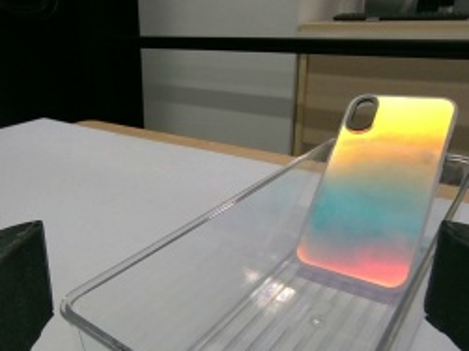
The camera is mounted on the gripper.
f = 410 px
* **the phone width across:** 7 centimeters
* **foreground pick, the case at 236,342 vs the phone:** the case
